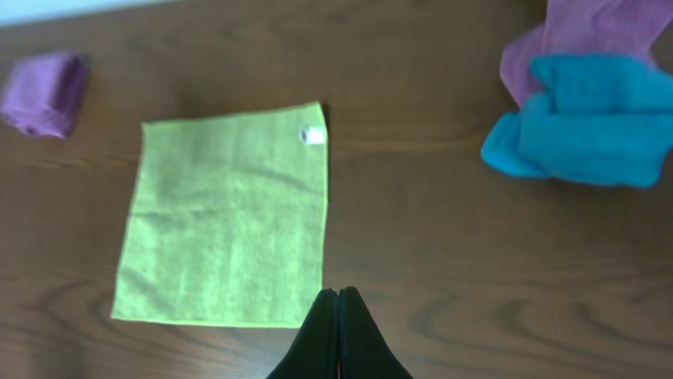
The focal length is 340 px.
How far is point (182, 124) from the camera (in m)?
0.546
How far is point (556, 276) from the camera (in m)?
0.371
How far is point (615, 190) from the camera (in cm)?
38.6
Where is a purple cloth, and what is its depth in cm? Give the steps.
Position in the image: (40, 103)
Opposite edges: (31, 135), (53, 53)
Size in pixels = √((53 - 31)² + (135 - 53)²) = 85 px
Actual size ≈ 15.1 cm
Distance from the camera = focal length · actual size / size in pixels = 340 · 15.1 / 85 = 60.4 cm
